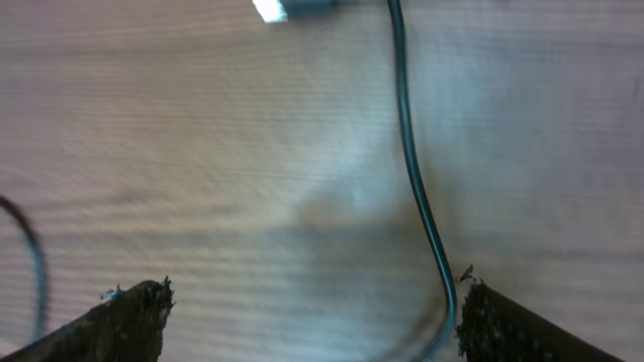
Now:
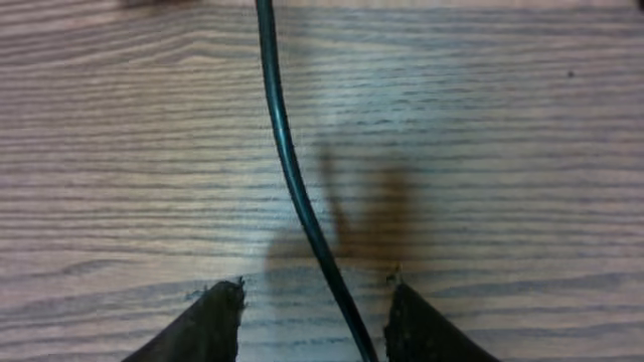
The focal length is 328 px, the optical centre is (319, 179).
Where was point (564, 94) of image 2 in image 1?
[629, 104]
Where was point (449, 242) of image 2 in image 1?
[515, 215]
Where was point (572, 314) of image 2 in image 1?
[615, 281]
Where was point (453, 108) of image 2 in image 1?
[529, 110]
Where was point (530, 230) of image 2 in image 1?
[585, 212]
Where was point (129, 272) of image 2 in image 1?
[263, 216]
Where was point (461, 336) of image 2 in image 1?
on the gripper
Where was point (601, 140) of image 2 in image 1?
out of view
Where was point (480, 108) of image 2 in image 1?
[552, 112]
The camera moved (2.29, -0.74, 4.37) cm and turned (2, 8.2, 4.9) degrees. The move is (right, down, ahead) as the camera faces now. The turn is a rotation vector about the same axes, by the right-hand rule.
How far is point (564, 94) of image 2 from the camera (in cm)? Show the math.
Match in image 1: (629, 104)
Lens distortion: small
Without the rotation = (629, 104) rotated by (-2, -8.2, -4.9) degrees = (542, 102)
Disparity in x = 542 - 564 = -22 px
Pixels from centre = 542 - 319 = 223 px
Depth = (focal length × move right - pixels from centre × move ahead) / disparity = (328 × 2.29 - 223 × 4.37) / (-22) = (751.12 - 974.51) / (-22) = -223.39 / (-22) = 10.2 cm
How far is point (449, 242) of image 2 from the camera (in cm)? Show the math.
Match in image 1: (515, 215)
Lens distortion: small
Without the rotation = (515, 215) rotated by (-2, -8.2, -4.9) degrees = (459, 210)
Disparity in y = 210 - 242 = -32 px
Pixels from centre = 210 - 179 = 31 px
Depth = (focal length × move down - pixels from centre × move ahead) / disparity = (328 × (-0.74) - 31 × 4.37) / (-32) = (-242.72 - 135.47) / (-32) = -378.19 / (-32) = 11.8 cm
